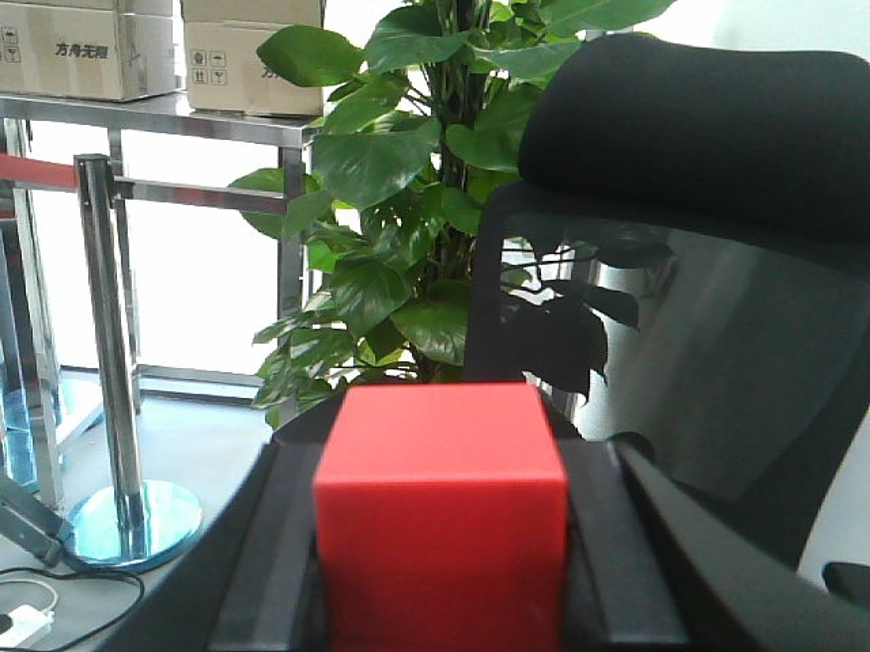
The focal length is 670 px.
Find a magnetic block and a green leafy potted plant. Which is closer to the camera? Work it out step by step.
Magnetic block: at (442, 485), depth: about 7.7 cm
Green leafy potted plant: at (418, 139), depth: about 101.5 cm
Depths: 7.7 < 101.5
Answer: magnetic block
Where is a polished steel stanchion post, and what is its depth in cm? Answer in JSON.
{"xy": [137, 522], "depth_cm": 150.9}
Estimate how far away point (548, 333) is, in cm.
87.1
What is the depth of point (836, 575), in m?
0.595
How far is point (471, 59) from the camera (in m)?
1.145
